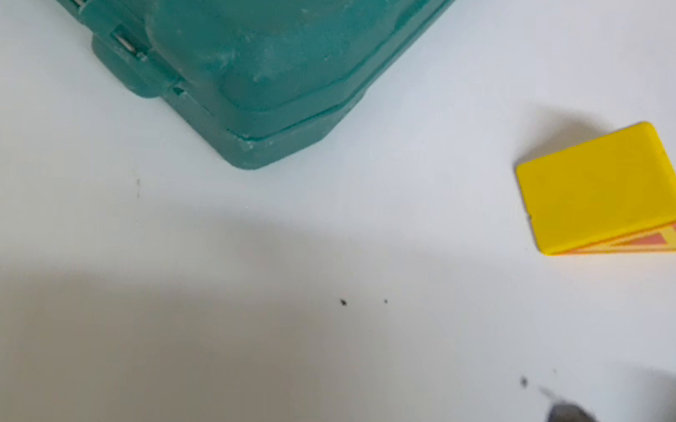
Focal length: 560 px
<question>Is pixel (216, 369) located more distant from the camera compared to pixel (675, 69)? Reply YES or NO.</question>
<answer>NO</answer>
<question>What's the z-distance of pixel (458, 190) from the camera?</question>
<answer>7.3 inches</answer>
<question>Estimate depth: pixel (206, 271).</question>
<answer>6.3 inches</answer>
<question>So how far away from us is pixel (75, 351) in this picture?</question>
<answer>5.7 inches</answer>
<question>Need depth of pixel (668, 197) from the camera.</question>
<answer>6.5 inches</answer>
